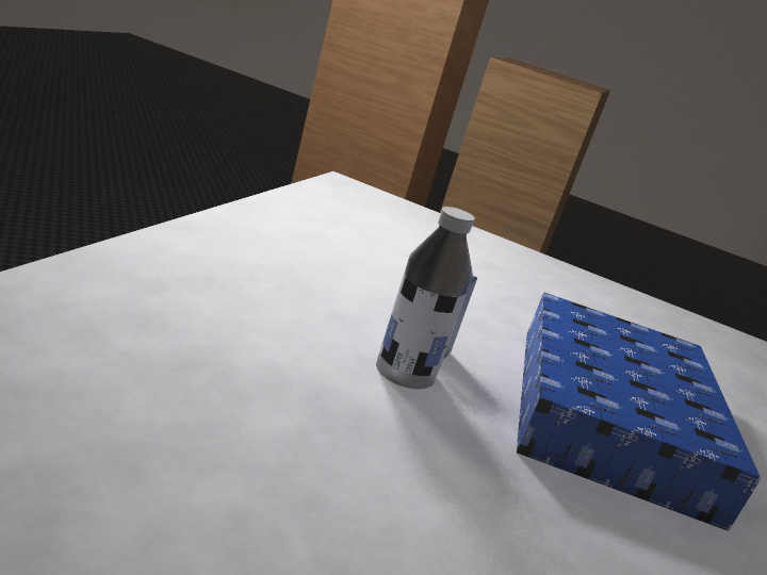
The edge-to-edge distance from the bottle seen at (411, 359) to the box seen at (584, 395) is 8.6 cm.
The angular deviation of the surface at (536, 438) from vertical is 0 degrees.
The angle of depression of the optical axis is 23 degrees.
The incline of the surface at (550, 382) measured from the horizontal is 0 degrees.
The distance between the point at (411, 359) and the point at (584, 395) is 15.6 cm.
